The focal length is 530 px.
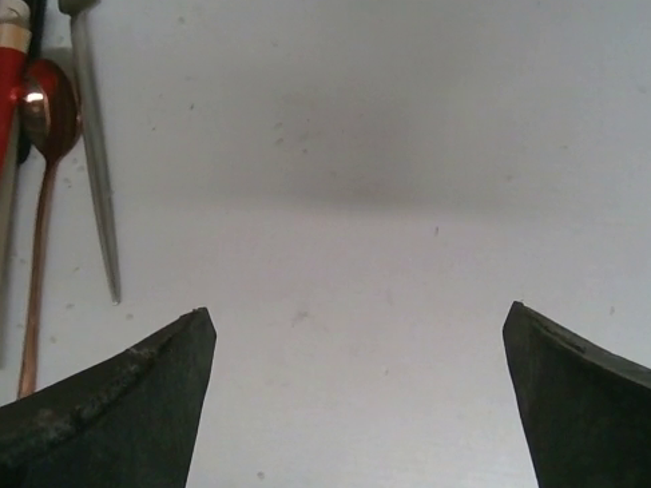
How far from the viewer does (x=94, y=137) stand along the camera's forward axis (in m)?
0.296

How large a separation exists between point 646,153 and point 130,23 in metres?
0.285

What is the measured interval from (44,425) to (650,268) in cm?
27.0

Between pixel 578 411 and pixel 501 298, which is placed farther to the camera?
pixel 501 298

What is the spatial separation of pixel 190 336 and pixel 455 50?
0.725ft

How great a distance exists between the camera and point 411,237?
271 mm

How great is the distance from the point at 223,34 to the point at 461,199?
0.521 feet

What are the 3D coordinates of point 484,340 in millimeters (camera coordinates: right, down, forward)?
(81, 49, 265)

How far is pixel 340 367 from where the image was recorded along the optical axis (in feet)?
0.905

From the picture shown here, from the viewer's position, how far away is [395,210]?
27.2cm

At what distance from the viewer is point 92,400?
0.078 metres

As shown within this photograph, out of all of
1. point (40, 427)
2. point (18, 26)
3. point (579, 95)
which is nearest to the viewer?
point (40, 427)

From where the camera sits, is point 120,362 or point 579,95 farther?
point 579,95

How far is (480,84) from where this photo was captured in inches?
10.49

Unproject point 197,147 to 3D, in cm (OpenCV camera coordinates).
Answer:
(-7.1, -5.4, 29.0)

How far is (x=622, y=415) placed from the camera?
2.91 inches

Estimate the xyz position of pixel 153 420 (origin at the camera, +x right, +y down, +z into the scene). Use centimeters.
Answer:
(-3.1, 3.1, 9.3)

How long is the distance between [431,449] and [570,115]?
0.183 m

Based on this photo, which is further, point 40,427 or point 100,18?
point 100,18

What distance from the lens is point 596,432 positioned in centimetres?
8.1

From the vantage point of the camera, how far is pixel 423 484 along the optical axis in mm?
269

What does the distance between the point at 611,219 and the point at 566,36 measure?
9.5 cm

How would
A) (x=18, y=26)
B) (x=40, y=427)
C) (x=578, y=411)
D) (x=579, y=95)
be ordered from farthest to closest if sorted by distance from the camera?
(x=18, y=26)
(x=579, y=95)
(x=578, y=411)
(x=40, y=427)
